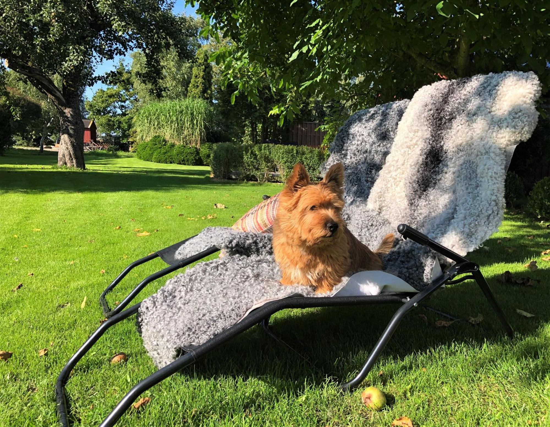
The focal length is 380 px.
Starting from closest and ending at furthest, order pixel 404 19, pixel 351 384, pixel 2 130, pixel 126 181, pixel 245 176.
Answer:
pixel 351 384 < pixel 404 19 < pixel 126 181 < pixel 245 176 < pixel 2 130

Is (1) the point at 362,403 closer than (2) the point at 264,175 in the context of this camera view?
Yes

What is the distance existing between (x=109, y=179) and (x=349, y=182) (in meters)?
13.1

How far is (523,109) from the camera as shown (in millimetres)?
2812

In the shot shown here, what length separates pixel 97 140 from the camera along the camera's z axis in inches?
2173

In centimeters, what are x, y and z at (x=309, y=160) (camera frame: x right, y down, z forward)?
(147, -227, 1636)

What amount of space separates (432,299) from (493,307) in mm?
1292

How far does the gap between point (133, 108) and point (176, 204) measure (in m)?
41.5

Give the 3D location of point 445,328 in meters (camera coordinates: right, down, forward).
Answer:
(1.47, 1.00, 3.32)

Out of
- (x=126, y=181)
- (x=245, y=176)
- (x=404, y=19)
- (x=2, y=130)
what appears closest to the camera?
(x=404, y=19)

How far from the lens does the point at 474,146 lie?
122 inches

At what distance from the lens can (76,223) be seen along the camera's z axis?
7211 mm

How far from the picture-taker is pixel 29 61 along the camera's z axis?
14.8 metres

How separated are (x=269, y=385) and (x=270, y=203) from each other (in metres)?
1.59

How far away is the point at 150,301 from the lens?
8.31ft

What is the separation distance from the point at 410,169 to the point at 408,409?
2.10 m

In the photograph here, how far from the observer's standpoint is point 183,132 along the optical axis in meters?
26.2

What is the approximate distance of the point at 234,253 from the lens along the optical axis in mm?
3133

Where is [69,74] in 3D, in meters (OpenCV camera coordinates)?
(-7.56, -5.14, 14.12)

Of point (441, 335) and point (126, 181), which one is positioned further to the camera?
point (126, 181)

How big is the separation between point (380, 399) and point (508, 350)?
1.27m

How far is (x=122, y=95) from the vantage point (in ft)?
170

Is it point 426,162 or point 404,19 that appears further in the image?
point 404,19
